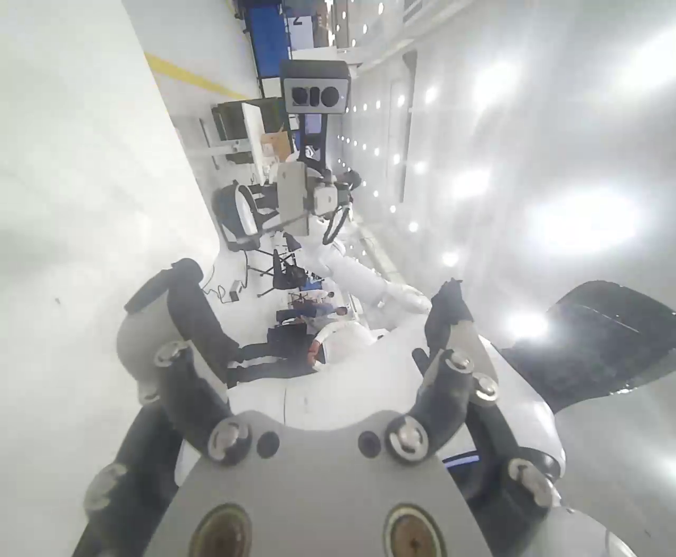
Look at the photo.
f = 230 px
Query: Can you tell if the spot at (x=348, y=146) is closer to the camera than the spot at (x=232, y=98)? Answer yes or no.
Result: no
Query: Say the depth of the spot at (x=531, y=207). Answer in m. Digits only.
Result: 3.79
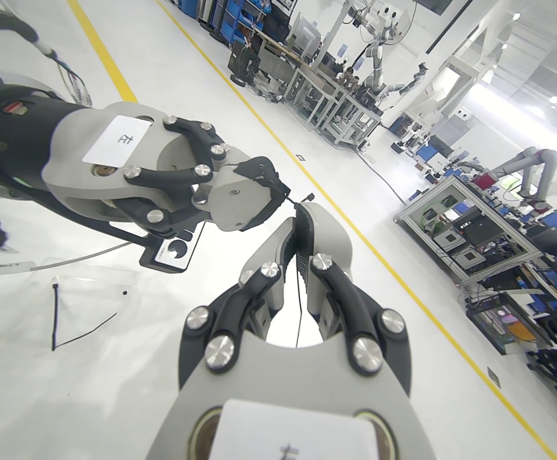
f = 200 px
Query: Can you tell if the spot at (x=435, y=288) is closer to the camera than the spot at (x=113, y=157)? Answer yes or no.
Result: no
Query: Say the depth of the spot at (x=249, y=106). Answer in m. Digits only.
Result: 2.74
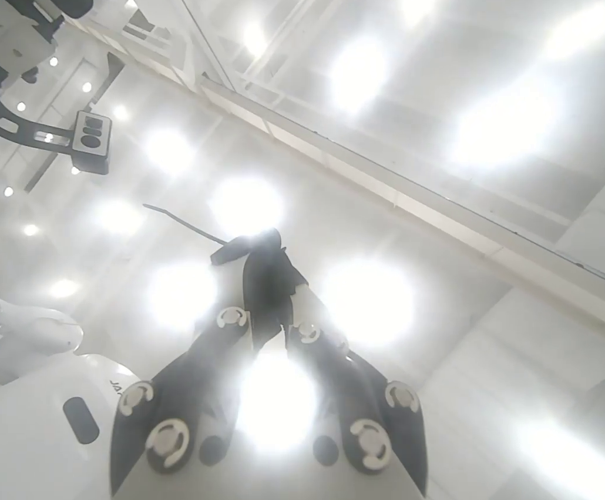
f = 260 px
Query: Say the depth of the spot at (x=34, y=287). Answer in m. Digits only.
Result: 4.52
